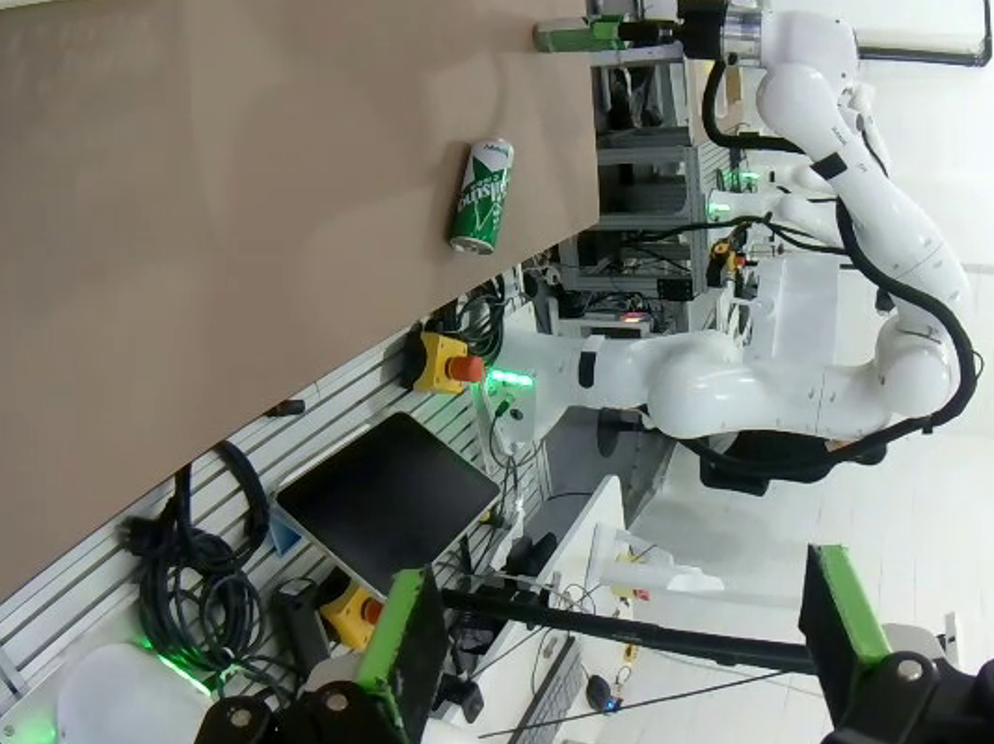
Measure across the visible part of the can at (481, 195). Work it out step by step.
True span ≈ 5.8 cm
Opposite edges: (456, 190), (505, 200)
Span in the image = sqrt((505 - 456)^2 + (200 - 190)^2) = 50 px
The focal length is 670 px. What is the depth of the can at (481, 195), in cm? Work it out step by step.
Depth = focal length * true span / span in the image = 670 * 5.8 / 50 = 77.7 cm
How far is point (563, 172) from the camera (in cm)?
100.4
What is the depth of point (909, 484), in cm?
414.0
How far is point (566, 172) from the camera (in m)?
1.013
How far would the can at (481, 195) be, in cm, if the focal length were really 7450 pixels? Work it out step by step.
Depth = focal length * true span / span in the image = 7450 * 5.8 / 50 = 864.2 cm
